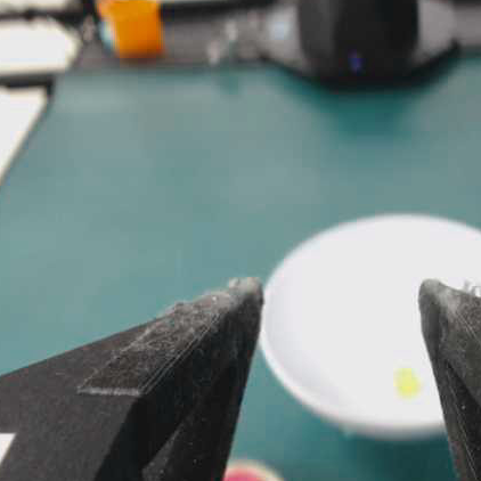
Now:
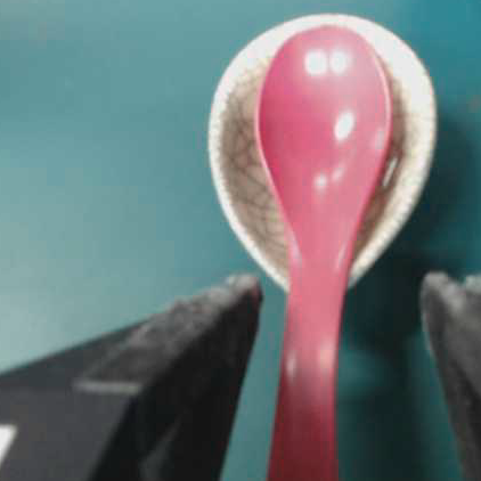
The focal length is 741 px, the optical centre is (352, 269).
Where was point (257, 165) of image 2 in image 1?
out of view
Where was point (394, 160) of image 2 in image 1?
out of view
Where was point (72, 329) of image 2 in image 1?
out of view
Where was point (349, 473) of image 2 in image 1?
out of view
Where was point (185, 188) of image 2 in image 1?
out of view
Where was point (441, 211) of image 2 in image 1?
out of view
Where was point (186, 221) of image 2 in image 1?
out of view
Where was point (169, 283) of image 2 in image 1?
out of view
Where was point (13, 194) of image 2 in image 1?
out of view
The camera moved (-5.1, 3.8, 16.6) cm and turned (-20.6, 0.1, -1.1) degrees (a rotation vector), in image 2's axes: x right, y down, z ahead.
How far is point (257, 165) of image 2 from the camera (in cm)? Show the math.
Same point in image 1: out of view, so can't triangulate
Depth by eye ≈ 20.9 cm
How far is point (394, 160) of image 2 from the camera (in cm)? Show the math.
Same point in image 1: out of view, so can't triangulate
Depth by eye ≈ 20.3 cm
